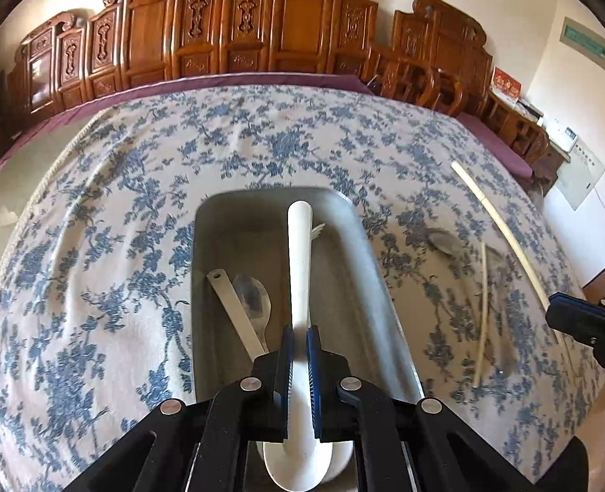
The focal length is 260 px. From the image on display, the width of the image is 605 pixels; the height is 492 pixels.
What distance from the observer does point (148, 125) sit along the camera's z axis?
0.369 m

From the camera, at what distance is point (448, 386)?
0.171 meters

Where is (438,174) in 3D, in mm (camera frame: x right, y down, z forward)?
(220, -121, 372)

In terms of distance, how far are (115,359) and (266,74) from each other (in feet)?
3.714

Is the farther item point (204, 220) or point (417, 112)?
point (417, 112)

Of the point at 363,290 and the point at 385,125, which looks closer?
the point at 363,290

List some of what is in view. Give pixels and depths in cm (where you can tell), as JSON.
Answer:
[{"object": "white ladle-like spoon", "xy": [299, 278]}, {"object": "grey tray", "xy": [368, 252], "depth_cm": 18.0}]

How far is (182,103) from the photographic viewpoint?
43.2 cm

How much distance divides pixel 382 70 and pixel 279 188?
106.5cm

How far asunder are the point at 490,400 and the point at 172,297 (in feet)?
0.995

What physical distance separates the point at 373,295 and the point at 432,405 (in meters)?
0.119

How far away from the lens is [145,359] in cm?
15.6

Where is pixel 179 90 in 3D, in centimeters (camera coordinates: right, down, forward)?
(-46.1, -60.5, 78.0)

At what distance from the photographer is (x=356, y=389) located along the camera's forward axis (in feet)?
0.236

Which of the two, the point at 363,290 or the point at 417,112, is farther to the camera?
the point at 417,112

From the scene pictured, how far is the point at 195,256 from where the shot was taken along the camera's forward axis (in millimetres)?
159

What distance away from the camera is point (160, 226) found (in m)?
0.234

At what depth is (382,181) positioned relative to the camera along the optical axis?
327 millimetres
